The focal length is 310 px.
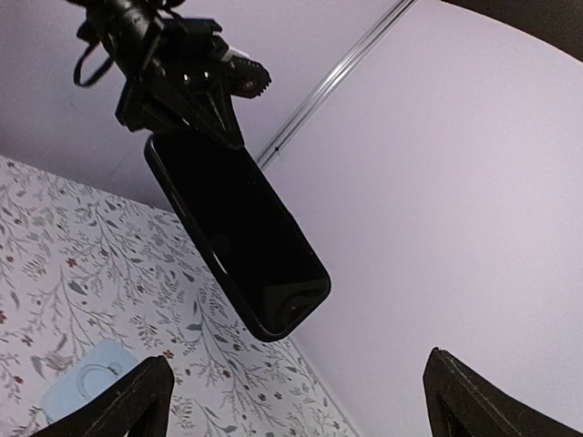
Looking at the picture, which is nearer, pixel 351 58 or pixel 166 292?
pixel 166 292

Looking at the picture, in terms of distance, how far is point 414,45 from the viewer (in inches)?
27.53

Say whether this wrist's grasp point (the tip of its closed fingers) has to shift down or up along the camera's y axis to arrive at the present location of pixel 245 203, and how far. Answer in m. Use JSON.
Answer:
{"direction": "up", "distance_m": 0.061}

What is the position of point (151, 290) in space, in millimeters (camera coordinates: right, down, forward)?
(-244, 128, 488)

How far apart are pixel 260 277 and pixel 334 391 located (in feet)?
1.833

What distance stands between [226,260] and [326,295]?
7.4 cm

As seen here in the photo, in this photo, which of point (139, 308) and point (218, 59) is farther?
point (139, 308)

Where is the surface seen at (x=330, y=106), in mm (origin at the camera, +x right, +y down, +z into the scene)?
(101, -301, 806)

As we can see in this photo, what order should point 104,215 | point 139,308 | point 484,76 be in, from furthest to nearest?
point 484,76 → point 104,215 → point 139,308

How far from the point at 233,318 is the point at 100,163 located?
46.1cm

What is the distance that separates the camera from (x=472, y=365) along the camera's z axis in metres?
0.467

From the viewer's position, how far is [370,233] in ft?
2.156

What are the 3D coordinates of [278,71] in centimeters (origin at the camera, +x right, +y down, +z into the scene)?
(-3.7, -36.3, 71.8)

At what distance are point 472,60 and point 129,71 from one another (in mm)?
742

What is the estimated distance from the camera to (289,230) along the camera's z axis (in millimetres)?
206

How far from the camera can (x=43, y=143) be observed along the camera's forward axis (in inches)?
19.63

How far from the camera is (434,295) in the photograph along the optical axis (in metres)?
0.548

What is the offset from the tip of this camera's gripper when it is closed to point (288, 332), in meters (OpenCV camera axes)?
(-0.004, 0.014, 0.075)

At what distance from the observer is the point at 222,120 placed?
212 millimetres

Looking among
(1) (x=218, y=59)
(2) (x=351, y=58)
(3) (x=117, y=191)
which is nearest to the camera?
(1) (x=218, y=59)

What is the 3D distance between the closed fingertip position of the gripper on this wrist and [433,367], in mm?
46

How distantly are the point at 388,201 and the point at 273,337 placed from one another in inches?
21.46

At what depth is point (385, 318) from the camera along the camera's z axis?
588 mm

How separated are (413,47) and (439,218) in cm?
46.8

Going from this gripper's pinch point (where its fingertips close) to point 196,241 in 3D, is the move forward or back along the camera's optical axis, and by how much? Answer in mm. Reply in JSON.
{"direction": "forward", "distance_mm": 69}

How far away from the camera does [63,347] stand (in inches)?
11.23
